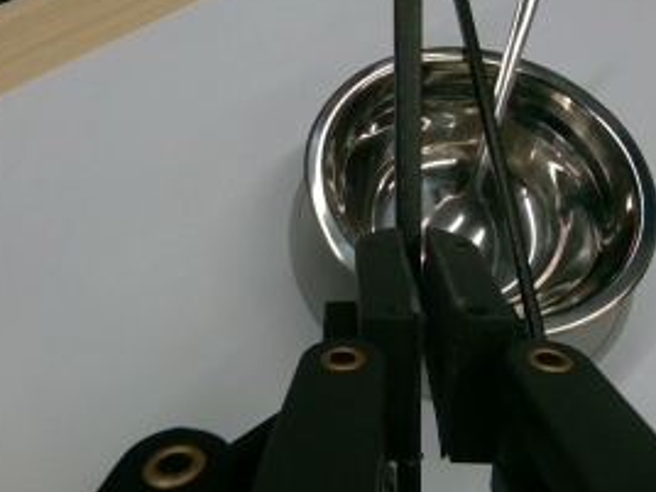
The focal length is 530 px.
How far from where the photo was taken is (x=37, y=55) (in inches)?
13.06

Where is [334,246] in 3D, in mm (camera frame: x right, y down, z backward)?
(3, 0, -185)

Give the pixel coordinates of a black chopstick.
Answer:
[407, 91]

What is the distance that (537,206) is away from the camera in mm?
236

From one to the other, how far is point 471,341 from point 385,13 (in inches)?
11.41

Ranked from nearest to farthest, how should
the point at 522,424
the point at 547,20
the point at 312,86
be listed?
the point at 522,424 < the point at 312,86 < the point at 547,20

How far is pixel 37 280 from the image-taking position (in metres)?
0.235

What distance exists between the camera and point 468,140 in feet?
0.803

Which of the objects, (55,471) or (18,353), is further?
(18,353)

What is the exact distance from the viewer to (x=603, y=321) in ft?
0.725

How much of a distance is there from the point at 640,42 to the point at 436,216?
202 millimetres

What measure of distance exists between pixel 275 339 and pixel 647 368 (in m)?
0.157

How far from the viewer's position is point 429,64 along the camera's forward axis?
9.00 inches

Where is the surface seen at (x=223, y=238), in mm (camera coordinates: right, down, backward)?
(-46, -3, -245)

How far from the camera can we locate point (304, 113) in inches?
11.09

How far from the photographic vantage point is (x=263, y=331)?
0.731 ft

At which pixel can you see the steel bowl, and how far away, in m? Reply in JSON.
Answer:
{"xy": [593, 175], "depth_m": 0.222}

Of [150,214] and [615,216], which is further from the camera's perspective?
[150,214]

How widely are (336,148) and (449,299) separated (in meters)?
0.143
